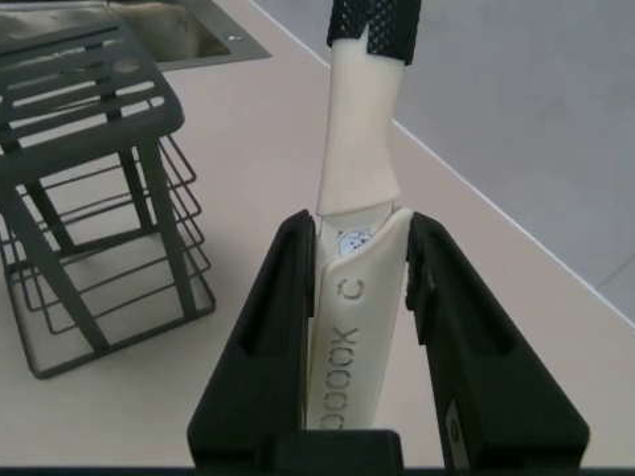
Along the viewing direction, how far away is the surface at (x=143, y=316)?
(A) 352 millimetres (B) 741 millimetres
A
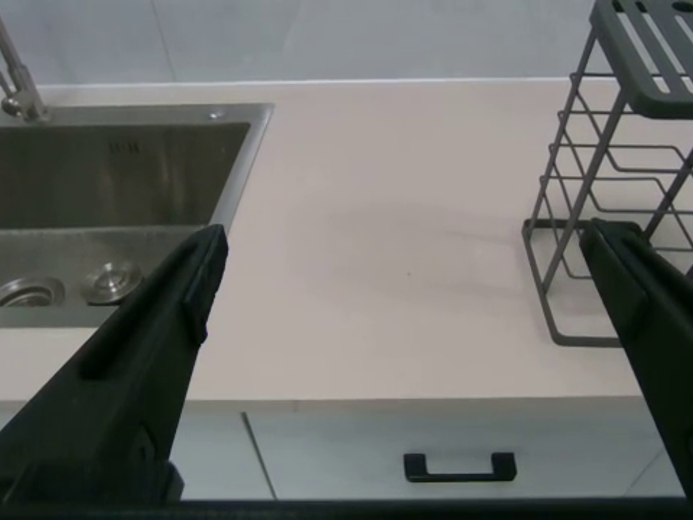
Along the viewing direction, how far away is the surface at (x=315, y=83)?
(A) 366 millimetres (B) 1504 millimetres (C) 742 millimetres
C
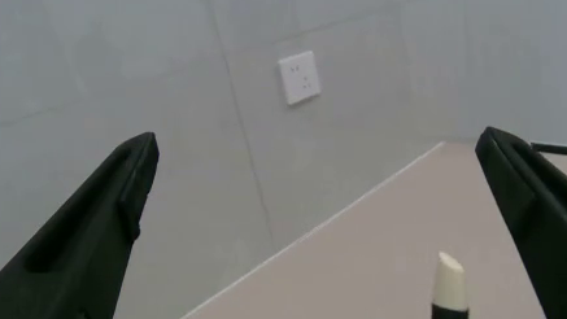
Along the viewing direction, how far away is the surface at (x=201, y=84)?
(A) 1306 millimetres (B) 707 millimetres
B
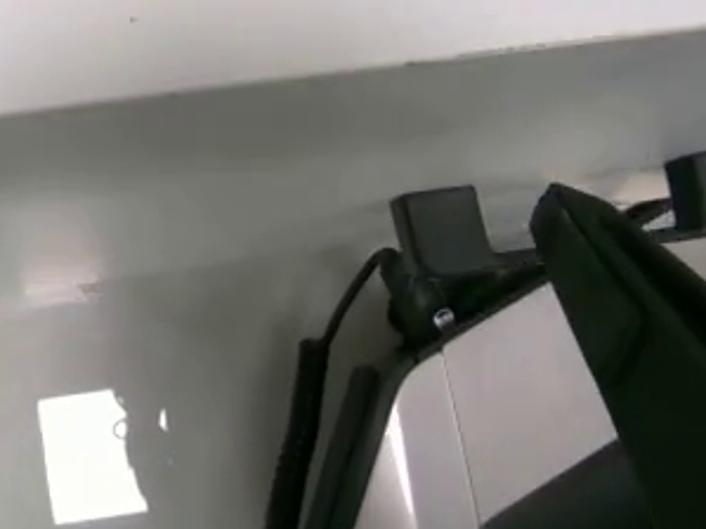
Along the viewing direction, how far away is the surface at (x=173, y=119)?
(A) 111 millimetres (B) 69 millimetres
A
